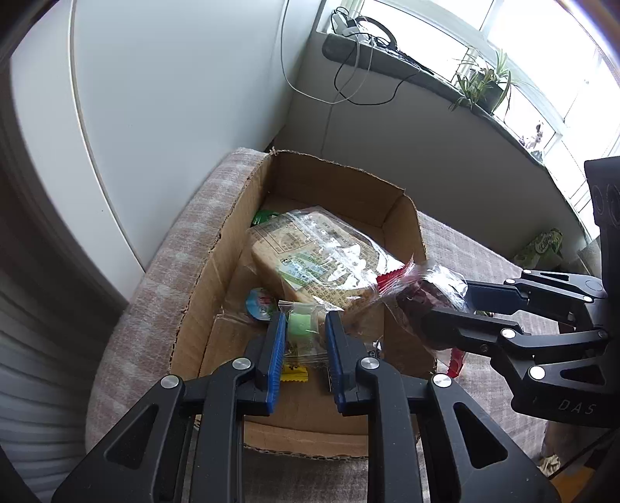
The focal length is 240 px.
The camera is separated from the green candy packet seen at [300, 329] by 11.4 cm.
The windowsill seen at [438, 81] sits 42.5 cm from the camera.
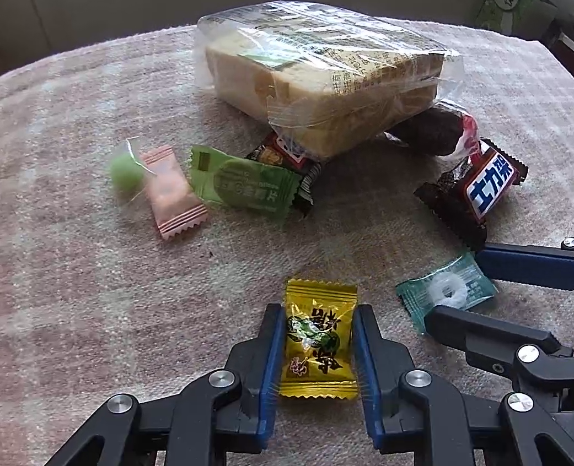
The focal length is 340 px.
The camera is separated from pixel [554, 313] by 13.6 cm.
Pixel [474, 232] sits 14.2 cm from the camera.
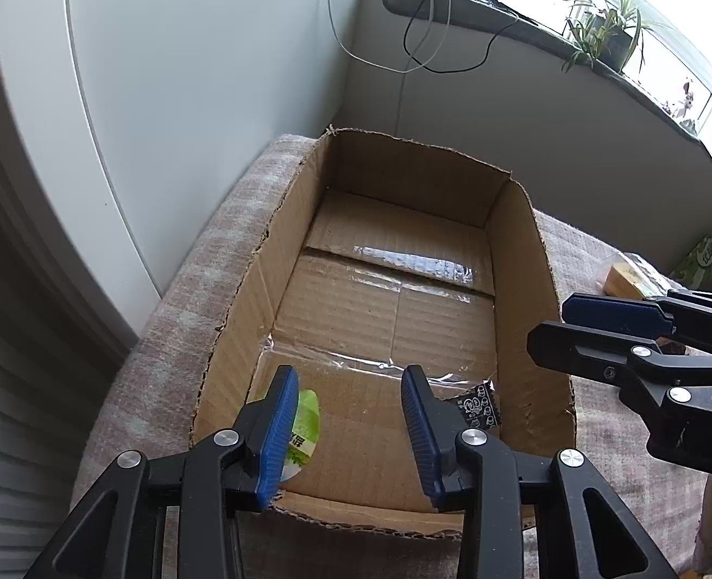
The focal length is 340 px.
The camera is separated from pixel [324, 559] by 13.0 cm.
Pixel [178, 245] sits 22.9 cm from the camera.
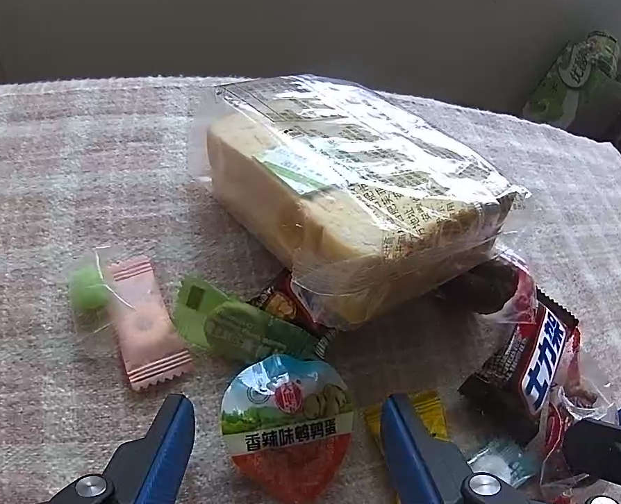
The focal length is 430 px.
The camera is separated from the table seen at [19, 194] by 15.2 cm.
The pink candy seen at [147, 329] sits 13.3 cm from the camera.
